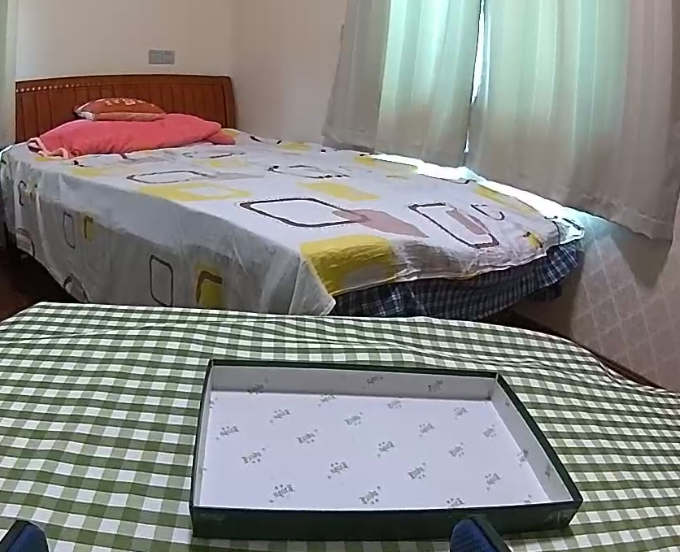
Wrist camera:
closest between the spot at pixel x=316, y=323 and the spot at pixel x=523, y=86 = The spot at pixel x=316, y=323
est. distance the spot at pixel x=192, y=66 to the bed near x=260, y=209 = 223.6 centimetres
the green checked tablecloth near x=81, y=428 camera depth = 40.7 centimetres
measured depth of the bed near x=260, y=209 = 101.6 centimetres
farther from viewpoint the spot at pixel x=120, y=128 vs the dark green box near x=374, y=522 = The spot at pixel x=120, y=128
